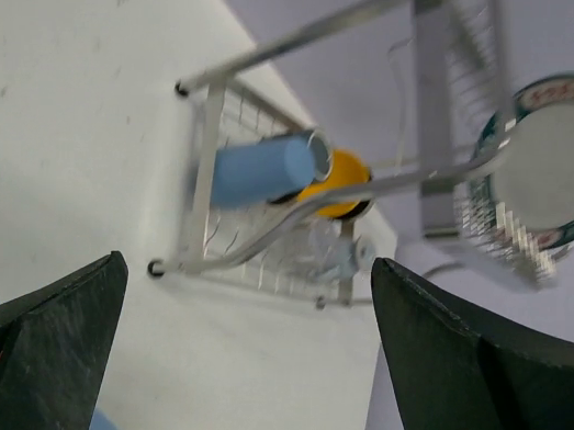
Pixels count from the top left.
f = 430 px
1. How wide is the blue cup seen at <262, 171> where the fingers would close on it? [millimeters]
70 millimeters.
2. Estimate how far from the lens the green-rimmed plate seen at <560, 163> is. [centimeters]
45.3 centimeters.
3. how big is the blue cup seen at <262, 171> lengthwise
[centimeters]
13.0 centimeters.
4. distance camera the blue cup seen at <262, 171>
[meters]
0.510 meters.
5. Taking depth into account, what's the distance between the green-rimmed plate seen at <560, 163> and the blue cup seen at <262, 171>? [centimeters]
32.3 centimeters.
